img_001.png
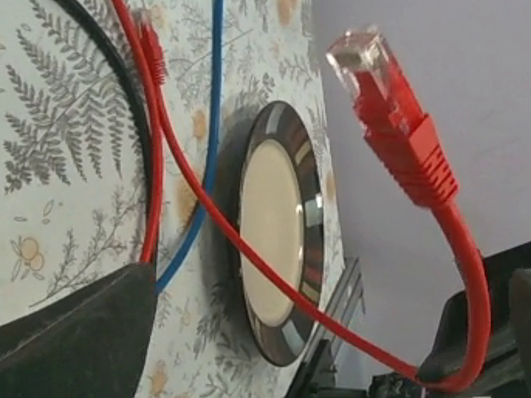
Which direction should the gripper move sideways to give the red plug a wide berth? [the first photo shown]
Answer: Left
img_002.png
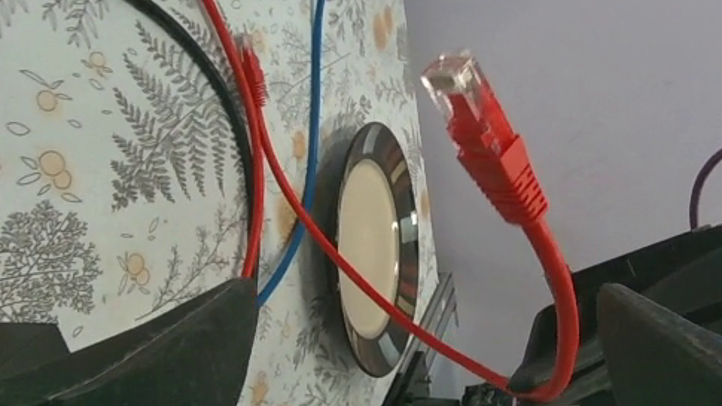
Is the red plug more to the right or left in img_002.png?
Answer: Right
